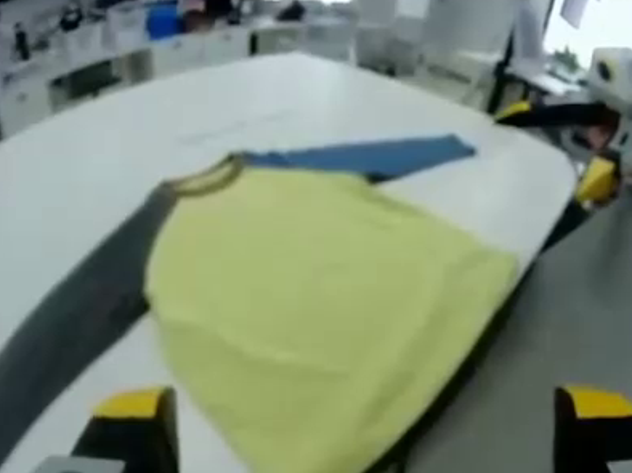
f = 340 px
Input: Range to the point at <145, 103>? (Unit: centimeters)
Output: 79.3 cm.
Input: What's the depth to the point at <364, 52>? (Unit: centimeters)
Output: 325.6 cm.
Input: What's the camera's distance to the point at <238, 82>? (Unit: centimeters)
Output: 91.5 cm.
Input: How far do you reckon the point at <238, 82> is from the point at <608, 406>? (Unit: centimeters)
Output: 103.9 cm.
